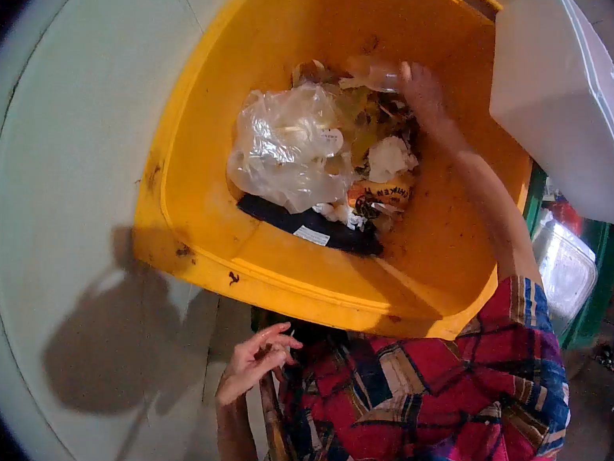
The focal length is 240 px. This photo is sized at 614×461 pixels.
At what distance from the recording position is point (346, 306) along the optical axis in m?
0.299

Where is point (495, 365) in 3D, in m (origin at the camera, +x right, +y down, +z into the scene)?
(0.161, 0.119, 0.139)

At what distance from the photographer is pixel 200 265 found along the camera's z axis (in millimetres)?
287

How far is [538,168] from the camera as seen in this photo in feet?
0.930

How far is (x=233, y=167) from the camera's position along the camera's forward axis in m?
0.497

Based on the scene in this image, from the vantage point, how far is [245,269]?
293 mm

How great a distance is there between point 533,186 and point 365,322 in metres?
0.388

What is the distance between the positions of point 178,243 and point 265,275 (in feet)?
0.392

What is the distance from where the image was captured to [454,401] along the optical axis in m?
0.141

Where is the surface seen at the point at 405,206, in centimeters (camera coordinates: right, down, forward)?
(28.8, -7.0, 67.4)

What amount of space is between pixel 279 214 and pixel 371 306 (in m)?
0.363

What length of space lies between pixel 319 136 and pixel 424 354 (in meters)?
0.435

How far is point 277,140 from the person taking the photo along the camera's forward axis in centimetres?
45.6

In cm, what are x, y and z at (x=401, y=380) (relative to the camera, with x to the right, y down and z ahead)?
(9.6, 15.8, 20.8)

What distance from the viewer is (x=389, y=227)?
71.1 cm

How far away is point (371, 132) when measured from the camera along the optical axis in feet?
2.178
